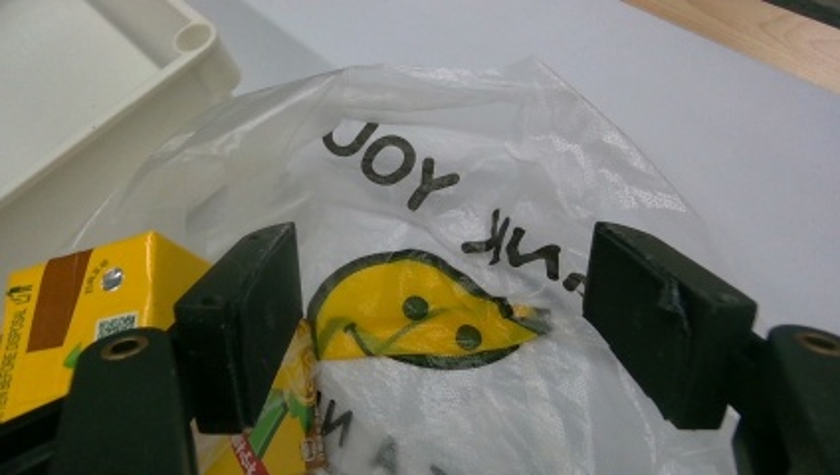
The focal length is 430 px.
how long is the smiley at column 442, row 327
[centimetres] roughly 10.4 cm
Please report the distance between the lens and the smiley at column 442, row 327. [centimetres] roughly 19.3 cm
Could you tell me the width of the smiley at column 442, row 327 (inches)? roughly 2.0 in
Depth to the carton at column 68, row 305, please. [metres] roughly 0.102 m
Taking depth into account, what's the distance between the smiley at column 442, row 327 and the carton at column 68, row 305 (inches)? roughly 5.3 in
